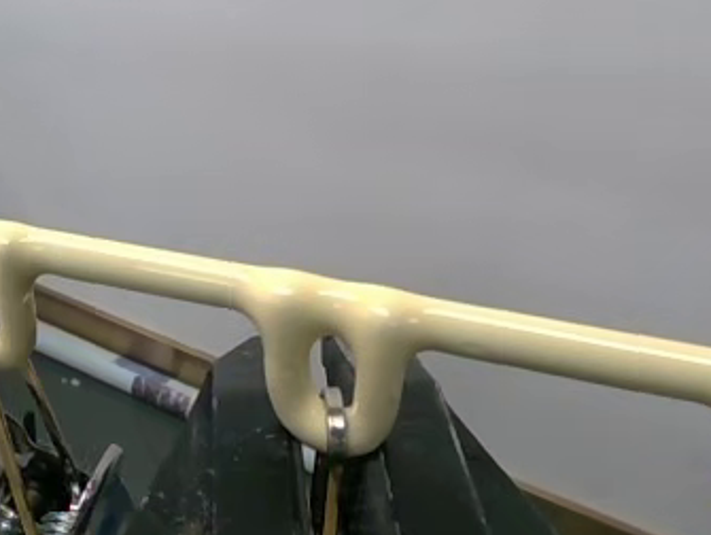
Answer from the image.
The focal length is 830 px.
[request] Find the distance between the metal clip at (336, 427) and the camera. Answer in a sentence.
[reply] The depth at the metal clip at (336, 427) is 7.7 cm.
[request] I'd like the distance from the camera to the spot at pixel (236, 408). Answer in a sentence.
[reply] The depth at the spot at pixel (236, 408) is 7.9 cm.
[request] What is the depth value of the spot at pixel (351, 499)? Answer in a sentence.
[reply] The z-distance from the camera to the spot at pixel (351, 499) is 7.7 cm.
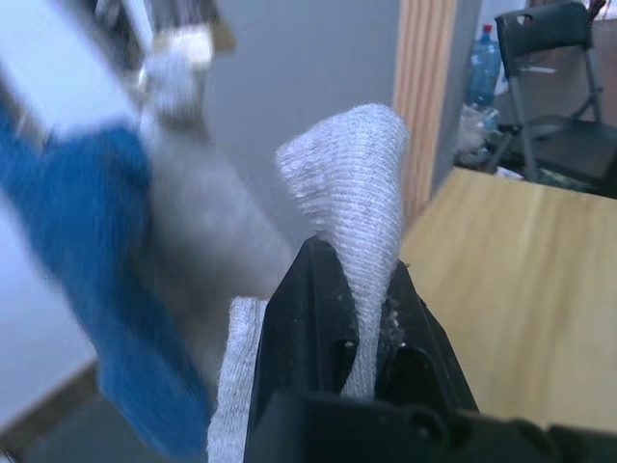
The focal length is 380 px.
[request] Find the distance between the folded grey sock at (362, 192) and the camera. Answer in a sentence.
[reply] The depth at the folded grey sock at (362, 192) is 7.5 cm.
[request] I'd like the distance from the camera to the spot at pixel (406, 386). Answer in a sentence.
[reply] The depth at the spot at pixel (406, 386) is 6.3 cm.
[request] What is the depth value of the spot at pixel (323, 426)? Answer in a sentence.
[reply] The z-distance from the camera to the spot at pixel (323, 426) is 4.5 cm.
